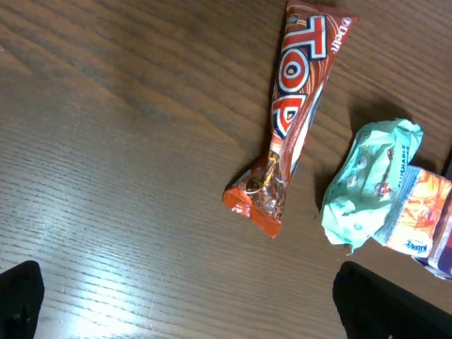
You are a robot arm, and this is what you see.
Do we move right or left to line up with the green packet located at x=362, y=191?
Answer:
right
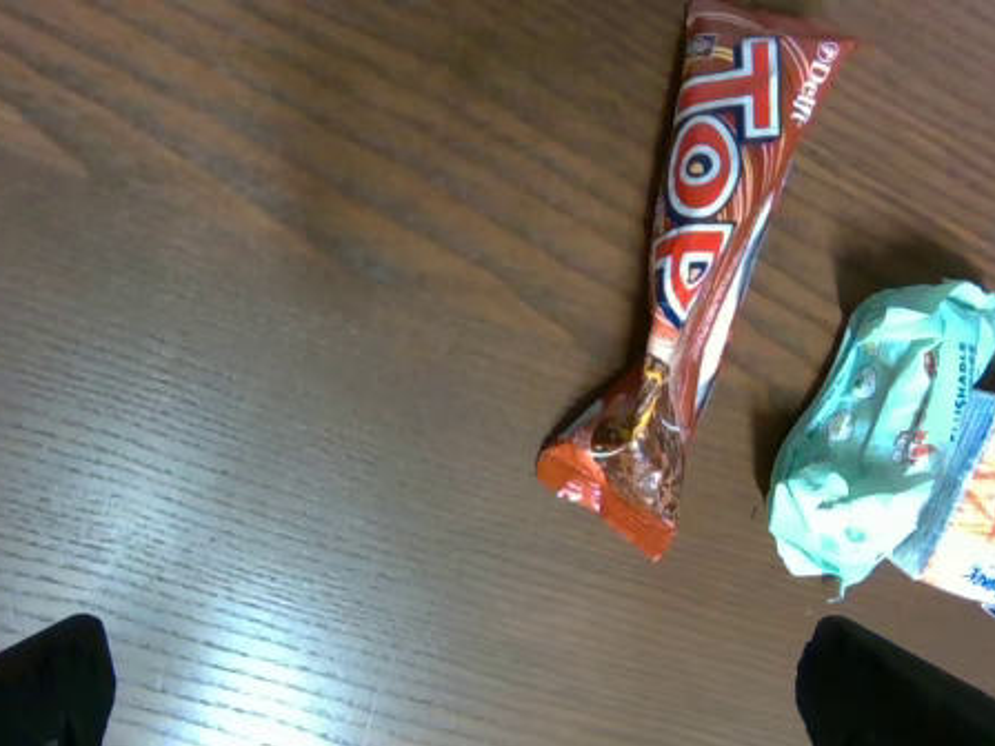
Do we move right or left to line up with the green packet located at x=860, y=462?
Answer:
right
